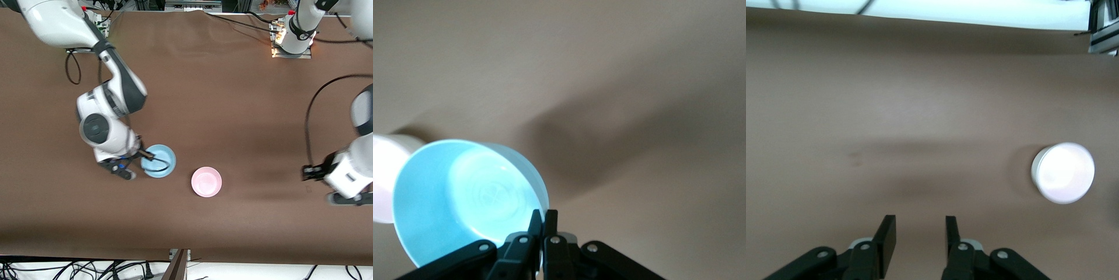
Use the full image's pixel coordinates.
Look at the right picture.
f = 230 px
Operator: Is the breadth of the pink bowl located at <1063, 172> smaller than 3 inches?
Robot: No
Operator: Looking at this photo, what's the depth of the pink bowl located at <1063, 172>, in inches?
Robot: From the viewpoint of this photo, the pink bowl located at <1063, 172> is 19.5 inches away.
